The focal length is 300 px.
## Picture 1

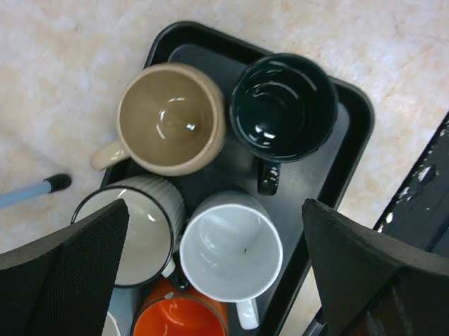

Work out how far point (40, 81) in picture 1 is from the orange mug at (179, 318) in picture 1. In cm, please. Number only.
29.8
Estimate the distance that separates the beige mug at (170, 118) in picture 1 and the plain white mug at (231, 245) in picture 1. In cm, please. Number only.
15.8
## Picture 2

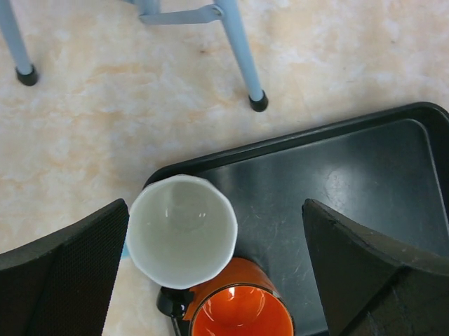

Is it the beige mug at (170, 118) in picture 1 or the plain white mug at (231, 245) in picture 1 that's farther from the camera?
plain white mug
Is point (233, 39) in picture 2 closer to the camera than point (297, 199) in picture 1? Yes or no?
Yes
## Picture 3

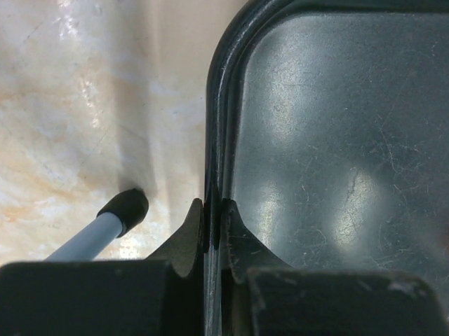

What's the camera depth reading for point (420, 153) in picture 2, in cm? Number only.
35.0
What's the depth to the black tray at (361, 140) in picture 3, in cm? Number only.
15.2
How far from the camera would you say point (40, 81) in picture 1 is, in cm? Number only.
33.2
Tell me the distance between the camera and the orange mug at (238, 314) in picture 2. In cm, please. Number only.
32.8
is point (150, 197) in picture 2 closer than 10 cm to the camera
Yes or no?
No
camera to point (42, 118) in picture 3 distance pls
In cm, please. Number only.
13.8
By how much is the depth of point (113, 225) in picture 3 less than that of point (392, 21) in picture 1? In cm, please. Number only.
18.3
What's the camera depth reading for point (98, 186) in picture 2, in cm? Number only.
32.5
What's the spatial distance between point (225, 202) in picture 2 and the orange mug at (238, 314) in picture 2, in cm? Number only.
17.1
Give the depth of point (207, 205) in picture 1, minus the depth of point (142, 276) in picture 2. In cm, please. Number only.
-5.8
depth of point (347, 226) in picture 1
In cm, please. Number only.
10.5
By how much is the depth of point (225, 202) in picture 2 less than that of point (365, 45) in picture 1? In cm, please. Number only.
10.2
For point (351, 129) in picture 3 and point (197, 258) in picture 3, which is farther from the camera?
point (351, 129) in picture 3
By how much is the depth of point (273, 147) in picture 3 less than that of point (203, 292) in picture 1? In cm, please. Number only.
11.0
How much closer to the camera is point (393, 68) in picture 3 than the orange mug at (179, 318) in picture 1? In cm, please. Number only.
16.5
